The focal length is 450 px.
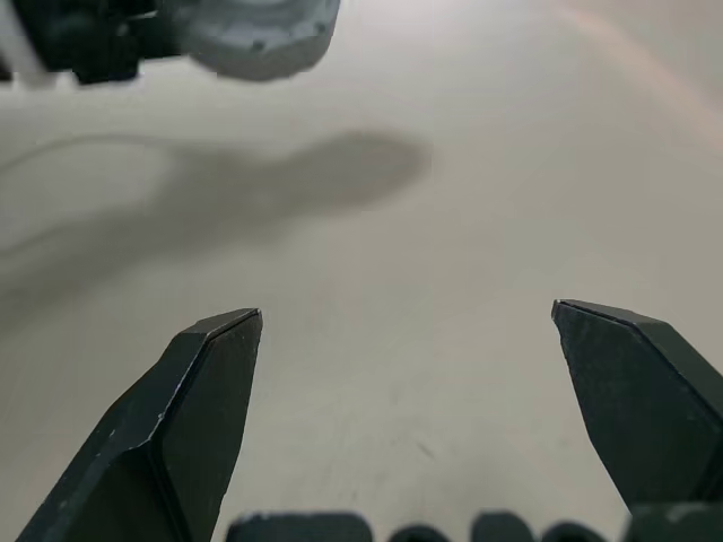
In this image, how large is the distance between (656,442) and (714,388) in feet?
0.041

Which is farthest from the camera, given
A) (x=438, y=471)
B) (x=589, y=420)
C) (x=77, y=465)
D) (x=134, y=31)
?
(x=134, y=31)

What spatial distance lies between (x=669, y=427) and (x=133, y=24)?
0.244 m

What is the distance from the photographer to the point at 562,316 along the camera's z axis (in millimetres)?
101

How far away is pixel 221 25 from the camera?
19.7cm

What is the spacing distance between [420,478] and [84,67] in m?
0.227

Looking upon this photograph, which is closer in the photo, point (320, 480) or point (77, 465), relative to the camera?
point (77, 465)

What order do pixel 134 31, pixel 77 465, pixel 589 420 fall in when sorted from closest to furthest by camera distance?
1. pixel 77 465
2. pixel 589 420
3. pixel 134 31

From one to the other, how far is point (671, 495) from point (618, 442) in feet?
0.043

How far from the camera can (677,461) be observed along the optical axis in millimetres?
66

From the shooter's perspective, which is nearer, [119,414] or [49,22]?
[119,414]

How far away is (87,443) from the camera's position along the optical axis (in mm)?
59

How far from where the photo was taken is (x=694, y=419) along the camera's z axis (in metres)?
0.063

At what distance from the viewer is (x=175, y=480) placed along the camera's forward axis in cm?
6.3

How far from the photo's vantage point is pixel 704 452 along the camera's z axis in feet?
0.201

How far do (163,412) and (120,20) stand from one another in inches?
8.17

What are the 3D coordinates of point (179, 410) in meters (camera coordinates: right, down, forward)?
(-0.025, 0.020, 0.064)

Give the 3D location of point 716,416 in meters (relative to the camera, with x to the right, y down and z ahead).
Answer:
(0.050, 0.020, 0.061)

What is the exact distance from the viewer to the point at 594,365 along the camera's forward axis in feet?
0.288

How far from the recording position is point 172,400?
6.4 cm

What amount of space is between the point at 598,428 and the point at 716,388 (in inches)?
1.03

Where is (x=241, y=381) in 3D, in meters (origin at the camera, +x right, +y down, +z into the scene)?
(-0.023, 0.022, 0.090)

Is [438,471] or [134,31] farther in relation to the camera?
[134,31]
